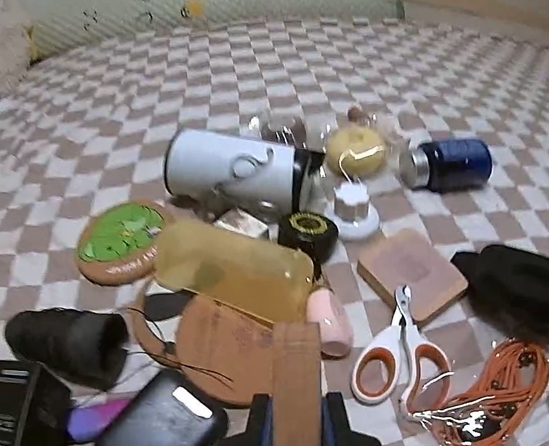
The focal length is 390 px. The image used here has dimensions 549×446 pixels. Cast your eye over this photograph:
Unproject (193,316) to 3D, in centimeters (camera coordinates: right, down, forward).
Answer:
(-5.7, 6.4, 26.1)

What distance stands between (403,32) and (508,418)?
835 millimetres

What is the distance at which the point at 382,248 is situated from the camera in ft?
0.988

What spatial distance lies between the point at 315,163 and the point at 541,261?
214 mm

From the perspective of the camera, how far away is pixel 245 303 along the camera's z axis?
26.2cm

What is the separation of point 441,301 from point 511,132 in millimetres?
363

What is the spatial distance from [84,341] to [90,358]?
1.2 centimetres

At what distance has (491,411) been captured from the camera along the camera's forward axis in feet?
0.652

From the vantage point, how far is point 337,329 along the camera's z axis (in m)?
0.242

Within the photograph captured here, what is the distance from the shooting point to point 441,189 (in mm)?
365

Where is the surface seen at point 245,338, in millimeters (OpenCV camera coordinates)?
(-20, 78, 251)

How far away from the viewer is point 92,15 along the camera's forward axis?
72.5 cm

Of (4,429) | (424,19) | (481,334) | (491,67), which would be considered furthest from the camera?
(424,19)

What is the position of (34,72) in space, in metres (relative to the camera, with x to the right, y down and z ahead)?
(-0.515, -0.358, 0.677)

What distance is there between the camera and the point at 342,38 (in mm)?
728

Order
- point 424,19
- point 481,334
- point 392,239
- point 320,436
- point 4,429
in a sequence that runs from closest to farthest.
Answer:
point 320,436, point 4,429, point 481,334, point 392,239, point 424,19

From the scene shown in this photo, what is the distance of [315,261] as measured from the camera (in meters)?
0.299

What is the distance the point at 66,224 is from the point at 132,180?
84mm

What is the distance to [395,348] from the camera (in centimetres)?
23.8

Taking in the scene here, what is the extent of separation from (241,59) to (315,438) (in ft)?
2.111

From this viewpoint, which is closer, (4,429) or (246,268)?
(4,429)

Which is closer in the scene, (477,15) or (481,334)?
(481,334)

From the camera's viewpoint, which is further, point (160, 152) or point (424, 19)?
point (424, 19)
